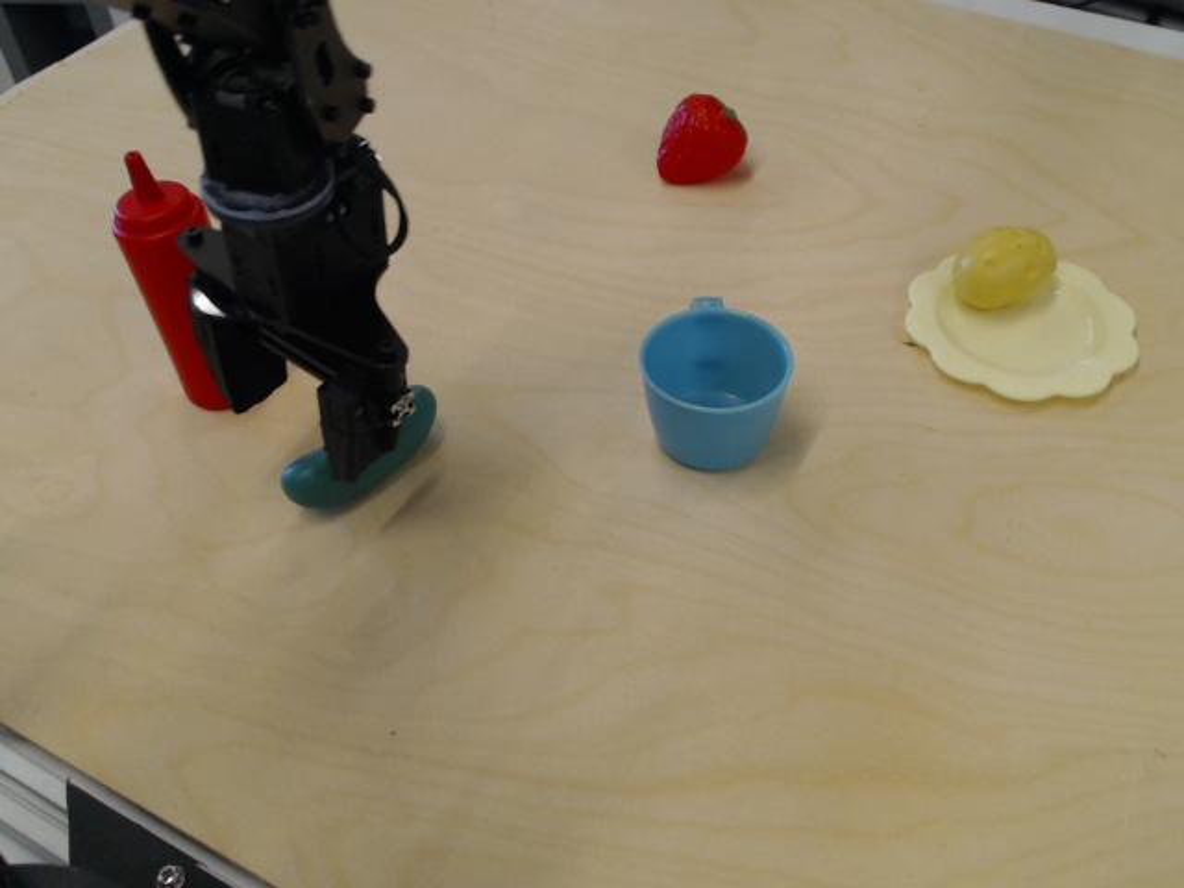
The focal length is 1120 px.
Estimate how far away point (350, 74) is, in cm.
33.3
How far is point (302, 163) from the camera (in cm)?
33.2
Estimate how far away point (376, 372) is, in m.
0.370
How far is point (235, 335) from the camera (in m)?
0.405
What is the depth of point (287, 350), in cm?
39.0
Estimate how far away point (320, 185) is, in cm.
34.2
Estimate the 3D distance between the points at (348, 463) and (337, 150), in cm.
11.0
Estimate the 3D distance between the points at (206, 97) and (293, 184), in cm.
3.3
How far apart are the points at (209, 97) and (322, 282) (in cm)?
7.1
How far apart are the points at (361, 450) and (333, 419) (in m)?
0.028
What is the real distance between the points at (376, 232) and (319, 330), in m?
0.039
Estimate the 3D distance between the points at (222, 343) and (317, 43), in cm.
13.2
